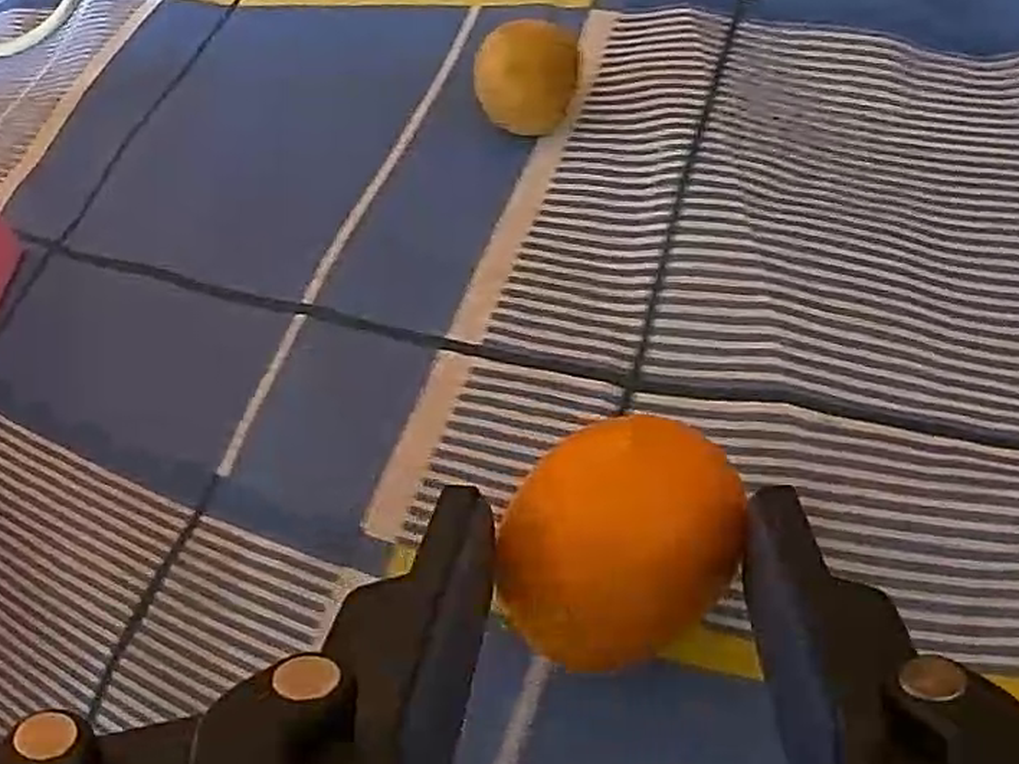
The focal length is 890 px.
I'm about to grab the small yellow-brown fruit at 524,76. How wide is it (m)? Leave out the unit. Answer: 0.026
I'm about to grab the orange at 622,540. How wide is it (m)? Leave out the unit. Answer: 0.032
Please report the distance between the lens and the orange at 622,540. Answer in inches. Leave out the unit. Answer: 4.5
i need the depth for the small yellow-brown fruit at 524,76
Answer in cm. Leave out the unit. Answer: 20.2
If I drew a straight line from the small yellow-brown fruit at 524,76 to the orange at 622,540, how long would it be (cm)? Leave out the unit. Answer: 12.2
